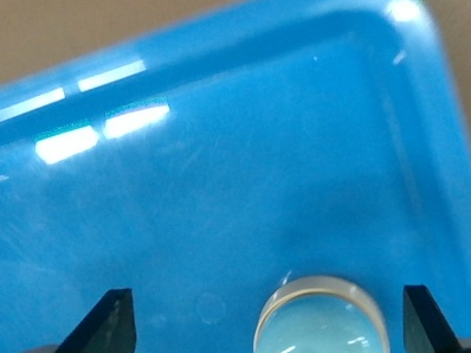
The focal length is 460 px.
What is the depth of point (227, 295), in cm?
23.1
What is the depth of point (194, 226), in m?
0.23
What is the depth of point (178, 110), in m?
0.22
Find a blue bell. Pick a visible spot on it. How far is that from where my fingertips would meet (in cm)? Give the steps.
Where the fingertips would meet: at (268, 295), depth ~ 16.4 cm
Blue bell: at (320, 340), depth ~ 19.5 cm
Ahead = object depth - fingertip depth = 19.5 - 16.4 = 3.1 cm
Right of the fingertips ~ 2.0 cm
Down from the fingertips ~ 3.1 cm
Distance = sqrt(ahead**2 + right**2 + down**2) = sqrt(3.1**2 + 2.0**2 + 3.1**2) = 4.8 cm
